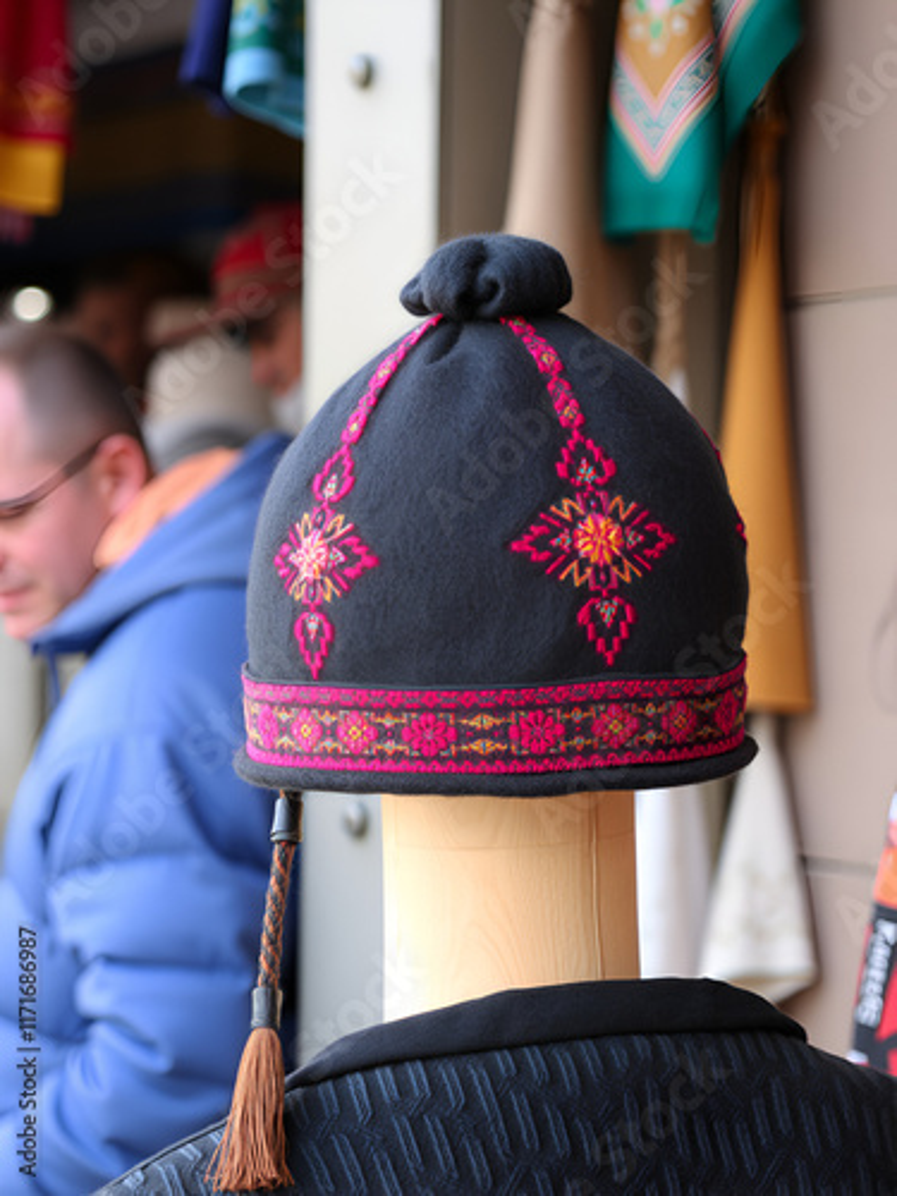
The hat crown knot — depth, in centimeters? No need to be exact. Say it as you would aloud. ninety-seven centimetres
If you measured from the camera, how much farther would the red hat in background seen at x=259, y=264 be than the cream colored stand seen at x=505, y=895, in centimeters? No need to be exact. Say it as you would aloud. one hundred twenty-eight centimetres
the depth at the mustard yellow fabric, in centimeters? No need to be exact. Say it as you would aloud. one hundred forty-six centimetres
